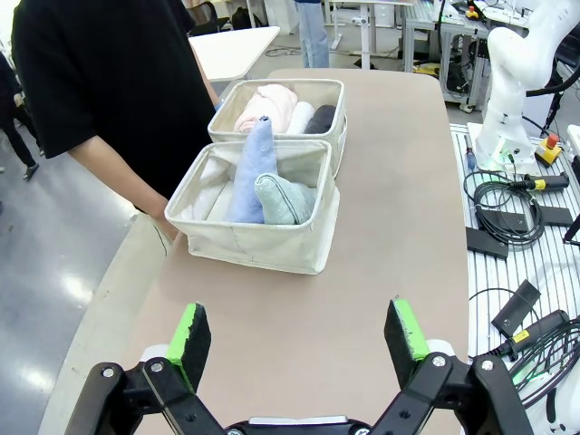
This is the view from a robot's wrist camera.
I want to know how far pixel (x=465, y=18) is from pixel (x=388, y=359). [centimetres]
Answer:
Approximately 240.7 centimetres.
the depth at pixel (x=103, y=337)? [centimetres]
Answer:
Approximately 151.2 centimetres.
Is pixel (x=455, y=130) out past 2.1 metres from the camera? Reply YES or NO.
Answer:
NO.
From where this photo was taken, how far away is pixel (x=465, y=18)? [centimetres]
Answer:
Approximately 179.4 centimetres.
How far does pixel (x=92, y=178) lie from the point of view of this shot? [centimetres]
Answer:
Approximately 242.7 centimetres.
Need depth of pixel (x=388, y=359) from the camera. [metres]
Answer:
Approximately 0.471 metres.
